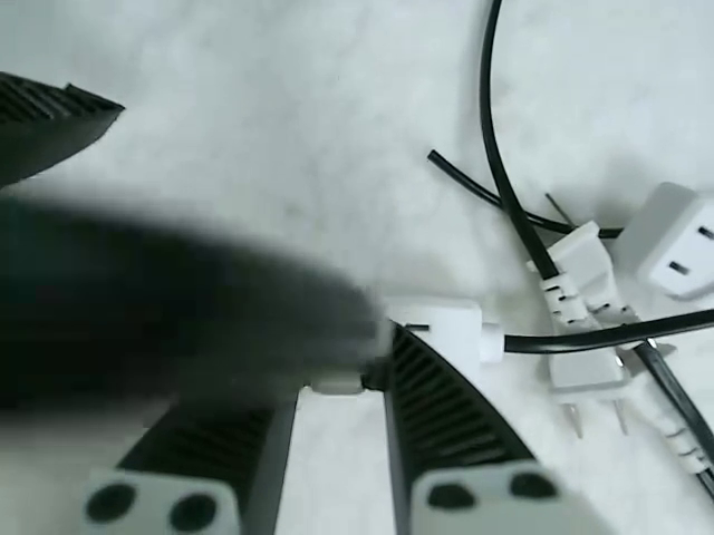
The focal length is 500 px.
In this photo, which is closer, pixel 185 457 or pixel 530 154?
pixel 185 457

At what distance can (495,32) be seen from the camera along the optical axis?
147 mm

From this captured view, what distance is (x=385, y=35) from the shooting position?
144 millimetres

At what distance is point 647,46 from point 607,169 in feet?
0.130

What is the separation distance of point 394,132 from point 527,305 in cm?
6.3

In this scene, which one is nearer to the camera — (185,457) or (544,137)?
(185,457)

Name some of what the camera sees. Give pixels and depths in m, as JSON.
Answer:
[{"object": "white plastic two-prong plug", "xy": [446, 330], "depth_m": 0.139}]

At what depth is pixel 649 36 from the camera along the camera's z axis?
150mm

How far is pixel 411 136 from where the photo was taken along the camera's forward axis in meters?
0.144

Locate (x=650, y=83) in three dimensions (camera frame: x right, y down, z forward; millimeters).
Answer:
(84, -55, 150)

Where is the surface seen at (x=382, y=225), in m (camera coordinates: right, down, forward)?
(0.004, -0.012, 0.143)

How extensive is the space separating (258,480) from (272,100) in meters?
0.101

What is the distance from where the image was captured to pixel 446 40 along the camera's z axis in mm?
146

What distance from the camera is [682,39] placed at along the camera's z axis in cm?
15.1

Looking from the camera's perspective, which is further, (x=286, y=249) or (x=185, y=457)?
(x=286, y=249)

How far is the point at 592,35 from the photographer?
0.149 metres

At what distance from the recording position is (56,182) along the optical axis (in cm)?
13.7

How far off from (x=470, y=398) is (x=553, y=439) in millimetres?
62
